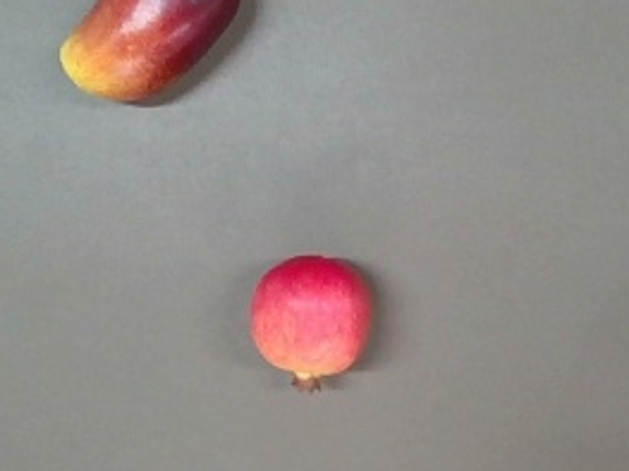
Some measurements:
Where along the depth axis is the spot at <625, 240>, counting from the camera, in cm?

60.4 centimetres.

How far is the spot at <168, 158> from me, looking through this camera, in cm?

65.4 centimetres.

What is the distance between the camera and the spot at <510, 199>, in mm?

616 millimetres.

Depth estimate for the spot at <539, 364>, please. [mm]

619 millimetres.

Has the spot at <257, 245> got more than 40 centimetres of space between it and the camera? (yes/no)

Yes.

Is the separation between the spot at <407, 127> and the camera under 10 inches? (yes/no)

No.

